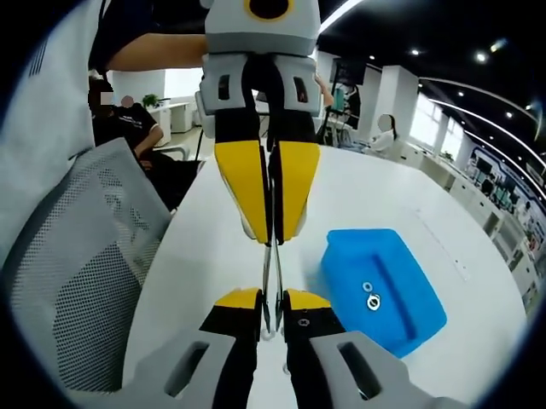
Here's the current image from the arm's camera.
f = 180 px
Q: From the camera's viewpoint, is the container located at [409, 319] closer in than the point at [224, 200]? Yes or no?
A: yes
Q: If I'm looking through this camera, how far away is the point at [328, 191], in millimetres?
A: 410 mm
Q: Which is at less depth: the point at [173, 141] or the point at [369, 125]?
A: the point at [173, 141]
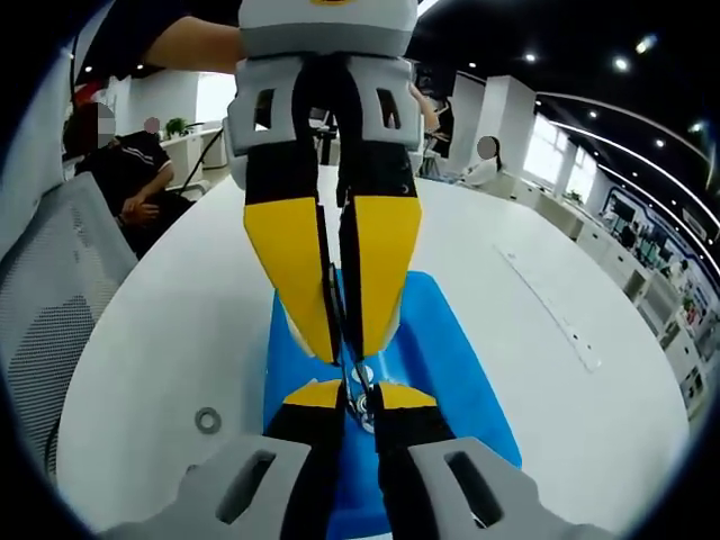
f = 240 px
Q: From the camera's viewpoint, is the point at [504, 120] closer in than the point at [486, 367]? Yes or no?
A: no
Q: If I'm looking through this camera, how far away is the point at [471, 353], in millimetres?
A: 133 mm
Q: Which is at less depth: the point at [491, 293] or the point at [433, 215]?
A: the point at [491, 293]
